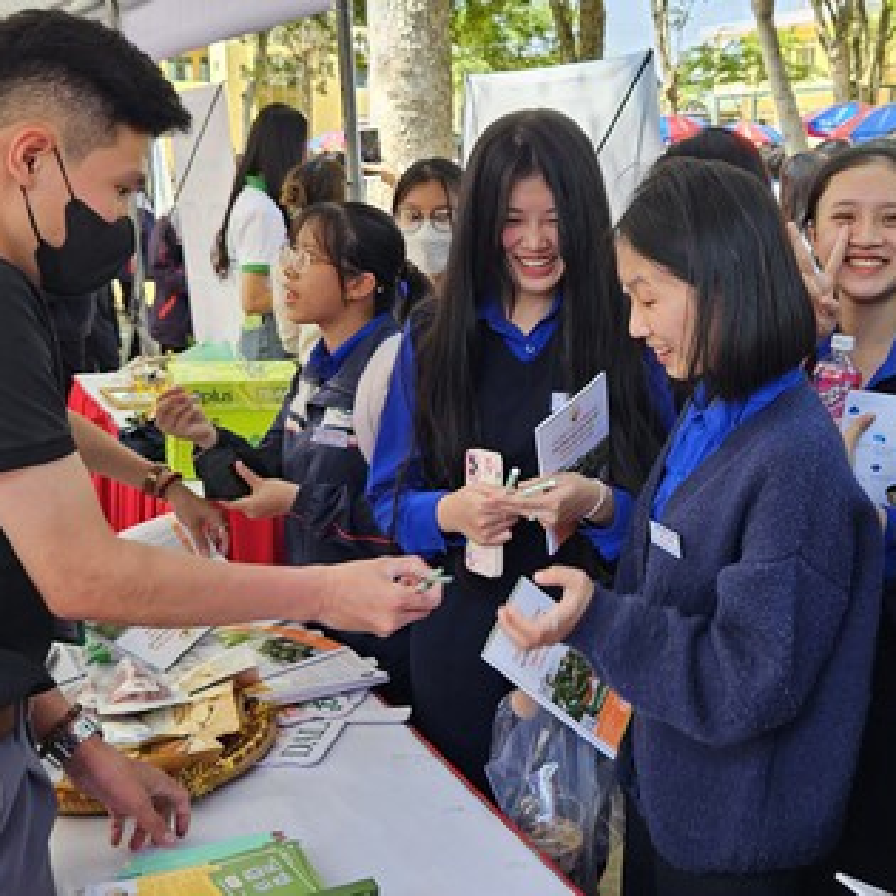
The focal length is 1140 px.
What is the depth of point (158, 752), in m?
1.85
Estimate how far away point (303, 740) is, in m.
2.00
